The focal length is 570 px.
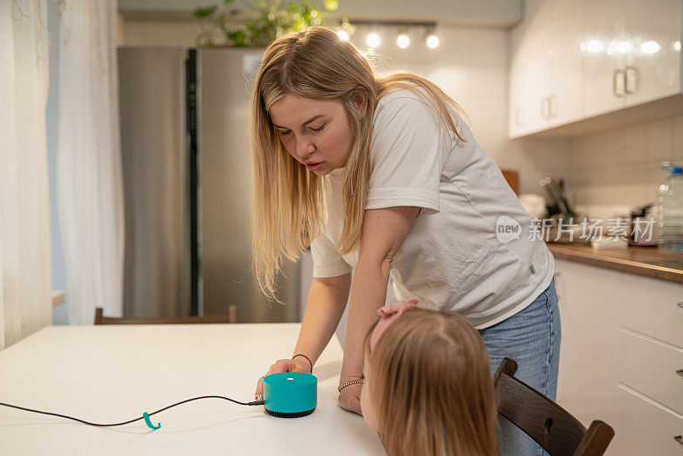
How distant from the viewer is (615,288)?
2.12 meters

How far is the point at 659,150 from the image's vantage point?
2755 millimetres

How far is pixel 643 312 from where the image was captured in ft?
6.40

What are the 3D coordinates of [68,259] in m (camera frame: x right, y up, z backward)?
(-0.97, -0.11, -2.03)

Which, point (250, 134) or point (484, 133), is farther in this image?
point (484, 133)

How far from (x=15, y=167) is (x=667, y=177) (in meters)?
2.53

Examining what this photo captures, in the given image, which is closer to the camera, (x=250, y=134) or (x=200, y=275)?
(x=250, y=134)

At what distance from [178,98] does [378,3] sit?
4.46 ft

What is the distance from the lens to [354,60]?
3.30 ft

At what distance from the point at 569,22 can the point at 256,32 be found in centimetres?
161

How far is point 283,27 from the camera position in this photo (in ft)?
9.89

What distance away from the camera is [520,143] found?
12.0 feet

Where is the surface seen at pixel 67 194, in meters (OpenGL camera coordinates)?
(-0.97, 0.12, -2.03)

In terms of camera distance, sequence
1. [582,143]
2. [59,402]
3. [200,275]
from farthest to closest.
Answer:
[582,143]
[200,275]
[59,402]

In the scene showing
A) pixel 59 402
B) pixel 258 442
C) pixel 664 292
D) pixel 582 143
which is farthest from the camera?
pixel 582 143

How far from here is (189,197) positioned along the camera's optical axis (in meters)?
2.90

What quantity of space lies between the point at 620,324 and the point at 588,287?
0.82 feet

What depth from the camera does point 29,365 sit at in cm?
121

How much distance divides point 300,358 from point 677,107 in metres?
2.18

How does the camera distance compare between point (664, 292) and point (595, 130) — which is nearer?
point (664, 292)

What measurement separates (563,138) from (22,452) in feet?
11.5

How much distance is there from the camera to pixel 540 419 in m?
0.88

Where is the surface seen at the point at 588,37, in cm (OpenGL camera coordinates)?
(118, 91, -273)
